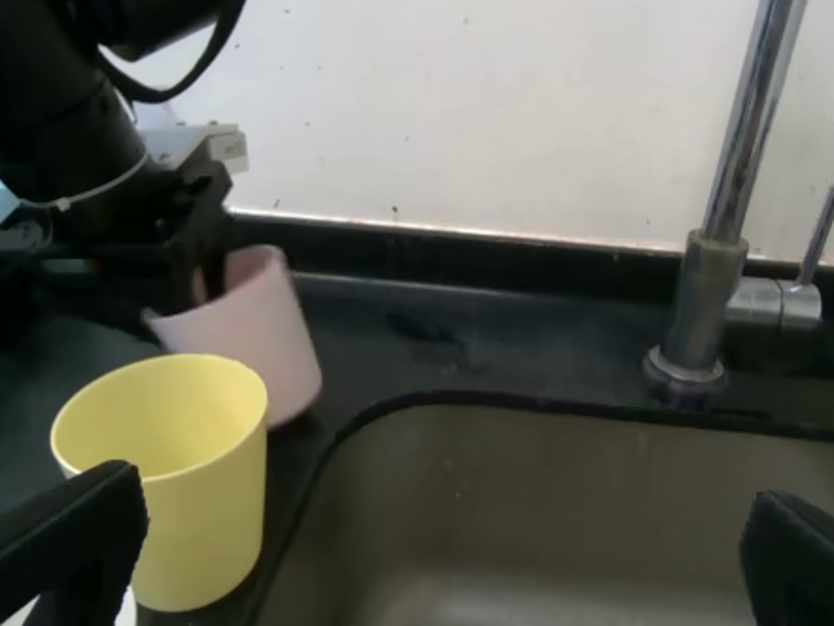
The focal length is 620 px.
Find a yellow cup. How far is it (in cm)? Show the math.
Position in the image: (171, 415)
Edge pixels: (128, 368), (247, 572)
Apparent size = √((247 - 128)² + (572 - 368)²) = 236 px
Physical size ≈ 10.1 cm
Distance = focal length · physical size / apparent size = 620 · 10.1 / 236 = 26.5 cm
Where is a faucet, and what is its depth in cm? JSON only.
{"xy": [717, 297], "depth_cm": 38.4}
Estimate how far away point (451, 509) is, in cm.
38.4
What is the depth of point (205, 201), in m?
0.291
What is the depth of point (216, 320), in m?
0.290
